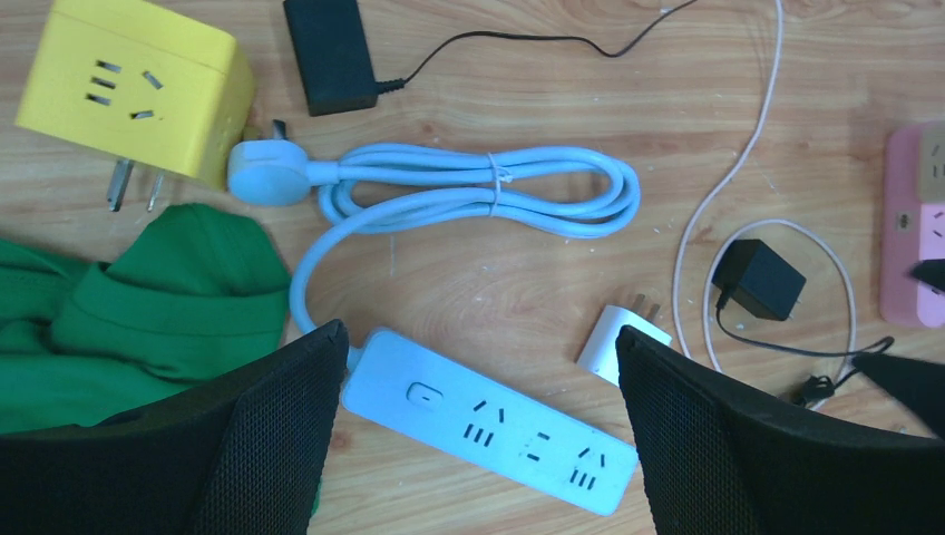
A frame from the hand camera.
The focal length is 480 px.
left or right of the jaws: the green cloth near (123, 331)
left
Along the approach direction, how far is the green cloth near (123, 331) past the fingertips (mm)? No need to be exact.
roughly 24 mm
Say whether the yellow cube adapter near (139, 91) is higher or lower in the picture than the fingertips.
higher
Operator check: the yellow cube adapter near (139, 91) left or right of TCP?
left
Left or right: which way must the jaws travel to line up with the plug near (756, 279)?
right
